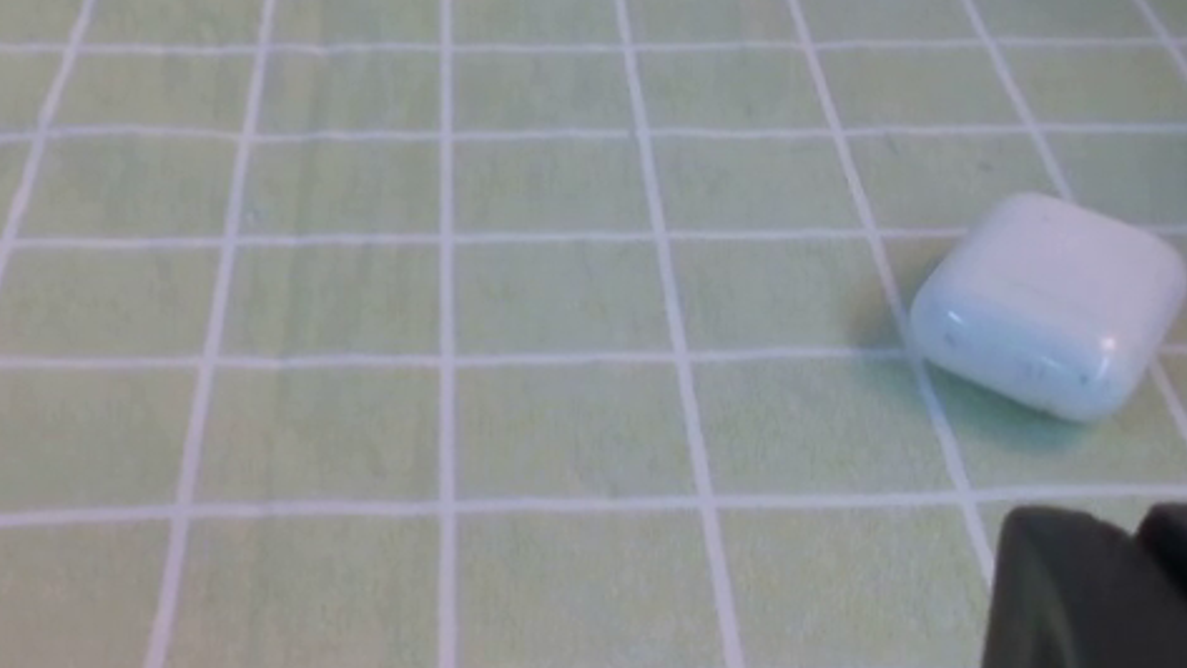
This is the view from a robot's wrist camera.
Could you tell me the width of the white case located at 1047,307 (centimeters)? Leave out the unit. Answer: 4.3
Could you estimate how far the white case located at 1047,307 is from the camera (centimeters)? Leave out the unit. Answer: 29.2
